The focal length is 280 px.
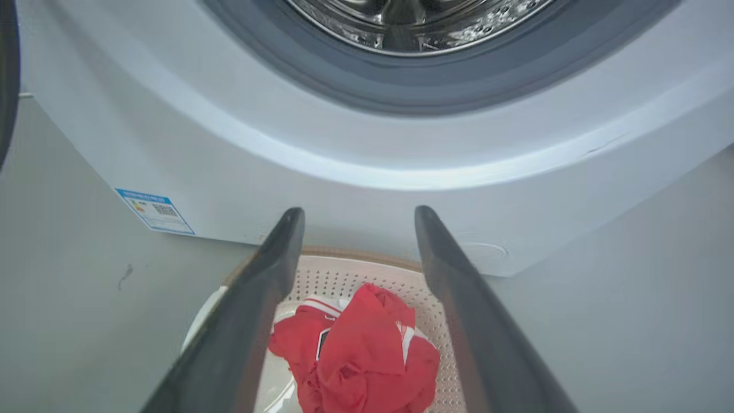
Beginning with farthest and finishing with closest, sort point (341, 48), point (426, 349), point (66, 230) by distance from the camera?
point (66, 230), point (426, 349), point (341, 48)

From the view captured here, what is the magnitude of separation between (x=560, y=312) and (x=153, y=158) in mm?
675

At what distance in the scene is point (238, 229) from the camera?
1.366ft

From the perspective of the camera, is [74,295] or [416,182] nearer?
[416,182]

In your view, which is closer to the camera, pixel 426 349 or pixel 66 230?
pixel 426 349

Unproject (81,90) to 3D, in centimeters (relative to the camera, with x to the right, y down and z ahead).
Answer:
(-24.5, -9.4, 23.1)

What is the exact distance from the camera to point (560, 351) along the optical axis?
0.470m

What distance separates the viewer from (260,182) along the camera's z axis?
1.043 feet

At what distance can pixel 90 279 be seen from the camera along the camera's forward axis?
0.419m

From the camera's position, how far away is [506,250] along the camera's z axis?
16.17 inches

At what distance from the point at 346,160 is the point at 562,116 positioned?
0.670ft

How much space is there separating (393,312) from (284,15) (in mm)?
357

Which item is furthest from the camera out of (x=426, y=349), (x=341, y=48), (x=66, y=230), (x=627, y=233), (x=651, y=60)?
(x=627, y=233)

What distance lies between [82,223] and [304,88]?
501 millimetres

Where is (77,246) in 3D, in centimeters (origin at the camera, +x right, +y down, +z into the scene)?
(-47.0, 7.8, 44.1)

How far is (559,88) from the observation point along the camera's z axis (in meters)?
0.221

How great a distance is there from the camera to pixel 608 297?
1.783ft

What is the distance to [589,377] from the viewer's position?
45.2 centimetres

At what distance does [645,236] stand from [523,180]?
65.2 cm

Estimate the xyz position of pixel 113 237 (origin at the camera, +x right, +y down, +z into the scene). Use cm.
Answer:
(-41.9, 6.5, 45.7)

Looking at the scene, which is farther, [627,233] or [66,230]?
[627,233]

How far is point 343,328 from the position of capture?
0.331m

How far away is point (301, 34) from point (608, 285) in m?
0.716
